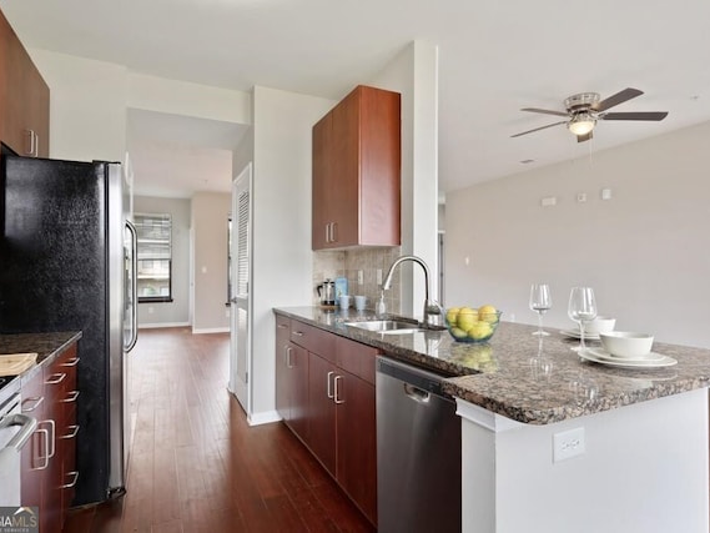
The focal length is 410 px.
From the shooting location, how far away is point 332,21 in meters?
2.52

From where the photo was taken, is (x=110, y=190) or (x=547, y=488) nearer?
(x=547, y=488)

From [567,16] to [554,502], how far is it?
8.79ft

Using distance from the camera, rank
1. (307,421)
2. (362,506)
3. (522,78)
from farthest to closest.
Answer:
(522,78)
(307,421)
(362,506)

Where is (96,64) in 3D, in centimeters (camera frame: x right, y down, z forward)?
(-188, -147, 300)

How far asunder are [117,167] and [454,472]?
7.02 feet

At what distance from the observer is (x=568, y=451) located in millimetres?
1092

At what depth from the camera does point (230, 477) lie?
8.07ft

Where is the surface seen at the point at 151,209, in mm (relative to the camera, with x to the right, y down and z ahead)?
(-4219, -1191, 8541)

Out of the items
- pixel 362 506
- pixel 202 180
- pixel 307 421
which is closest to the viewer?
pixel 362 506

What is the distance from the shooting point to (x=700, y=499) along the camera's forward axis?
136 cm

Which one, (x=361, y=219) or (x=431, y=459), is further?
(x=361, y=219)

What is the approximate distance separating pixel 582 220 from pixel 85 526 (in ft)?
19.6

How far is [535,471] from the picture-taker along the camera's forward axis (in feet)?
3.42

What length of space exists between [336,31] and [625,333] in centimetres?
236

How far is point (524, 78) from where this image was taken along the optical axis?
3.33m

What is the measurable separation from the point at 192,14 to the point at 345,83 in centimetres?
125

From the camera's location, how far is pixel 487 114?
416cm

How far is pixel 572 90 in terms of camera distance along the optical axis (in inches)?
141

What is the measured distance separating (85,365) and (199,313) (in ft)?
20.6

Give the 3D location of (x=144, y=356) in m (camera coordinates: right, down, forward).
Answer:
(-3.00, 1.28, 5.87)

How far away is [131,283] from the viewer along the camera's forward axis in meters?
2.58

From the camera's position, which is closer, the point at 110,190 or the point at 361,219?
the point at 110,190
